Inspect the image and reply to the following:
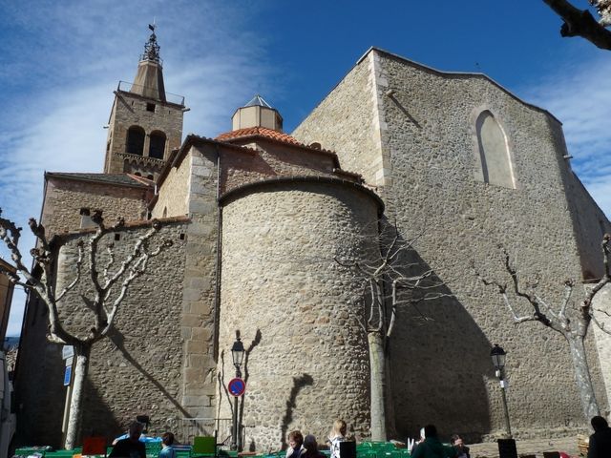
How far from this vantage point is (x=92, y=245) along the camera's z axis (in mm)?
9930

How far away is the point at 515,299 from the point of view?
17.4 m

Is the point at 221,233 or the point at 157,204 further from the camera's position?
the point at 157,204

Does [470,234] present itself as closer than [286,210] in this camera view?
No

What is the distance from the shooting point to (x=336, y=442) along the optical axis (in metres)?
6.54

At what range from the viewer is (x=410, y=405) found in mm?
13391

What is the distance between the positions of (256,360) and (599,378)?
13790 millimetres

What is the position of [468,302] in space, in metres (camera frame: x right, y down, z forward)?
(5.11, 2.32, 16.11)

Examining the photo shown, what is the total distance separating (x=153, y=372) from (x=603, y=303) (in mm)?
16169

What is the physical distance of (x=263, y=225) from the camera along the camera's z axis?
12.8m

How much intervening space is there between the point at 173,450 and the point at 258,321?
5515mm

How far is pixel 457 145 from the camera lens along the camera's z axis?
61.6 ft

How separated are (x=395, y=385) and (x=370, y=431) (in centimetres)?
265

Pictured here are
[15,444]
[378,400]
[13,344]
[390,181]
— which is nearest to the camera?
[378,400]

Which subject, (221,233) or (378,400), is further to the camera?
(221,233)

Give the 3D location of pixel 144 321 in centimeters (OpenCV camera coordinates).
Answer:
(-385, 221, 1229)

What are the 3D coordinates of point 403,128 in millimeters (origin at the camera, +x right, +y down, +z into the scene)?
(3355, -3453, 17594)

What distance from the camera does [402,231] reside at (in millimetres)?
15852

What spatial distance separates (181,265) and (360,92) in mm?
9481

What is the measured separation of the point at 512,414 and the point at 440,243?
219 inches

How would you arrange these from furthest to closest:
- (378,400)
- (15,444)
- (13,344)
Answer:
(13,344)
(15,444)
(378,400)

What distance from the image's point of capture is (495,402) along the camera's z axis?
15164 mm

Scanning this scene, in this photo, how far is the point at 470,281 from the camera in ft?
54.1
